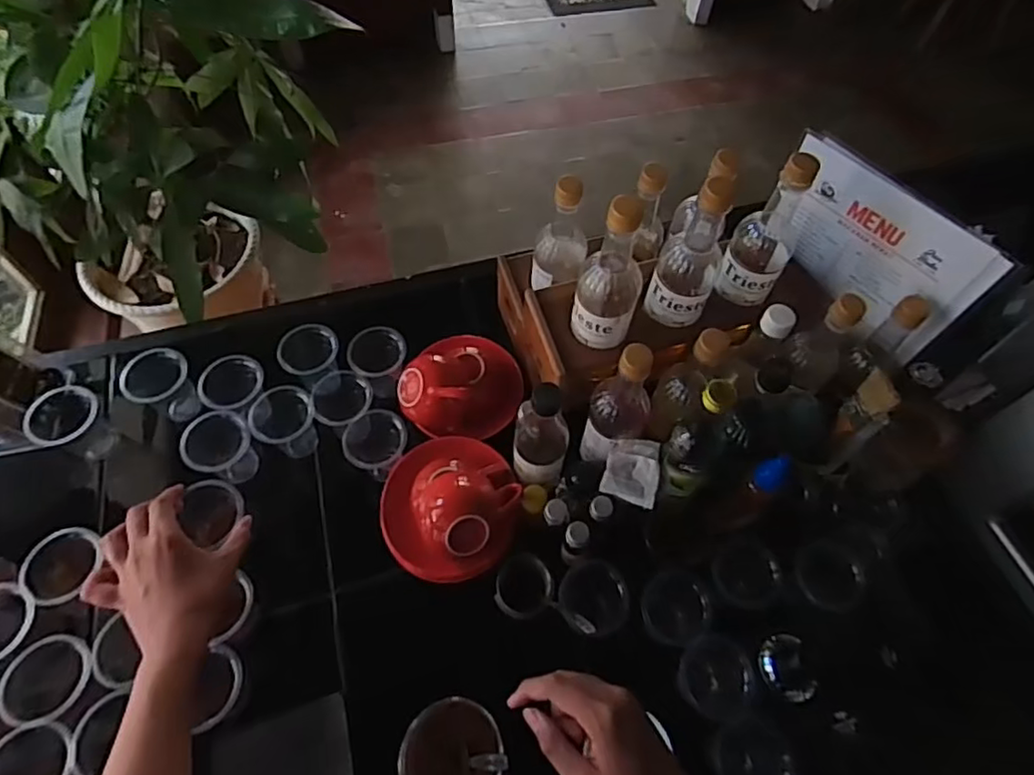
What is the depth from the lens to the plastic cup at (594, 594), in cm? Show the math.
Edges: (594, 559), (594, 638)
Actual size across the view ≈ 8.8 cm
Size in the image = 638 - 559 = 79 px
Focal length ≈ 620 px
Distance = focal length × actual size / size in the image = 620 × 8.8 / 79 = 69.1 cm
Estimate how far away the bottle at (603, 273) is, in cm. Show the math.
Edges: (638, 198), (588, 348)
Actual size across the view ≈ 16.2 cm
Size in the image = √((638 - 588)² + (348 - 198)²) = 158 px
Distance = focal length × actual size / size in the image = 620 × 16.2 / 158 = 63.6 cm
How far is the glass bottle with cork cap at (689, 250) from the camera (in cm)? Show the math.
Edges: (718, 177), (668, 327)
Actual size across the view ≈ 16.9 cm
Size in the image = √((718 - 668)² + (327 - 177)²) = 158 px
Distance = focal length × actual size / size in the image = 620 × 16.9 / 158 = 66.3 cm
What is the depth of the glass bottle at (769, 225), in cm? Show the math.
Edges: (805, 152), (733, 304)
Actual size across the view ≈ 18.5 cm
Size in the image = √((805 - 733)² + (304 - 152)²) = 168 px
Distance = focal length × actual size / size in the image = 620 × 18.5 / 168 = 68.3 cm
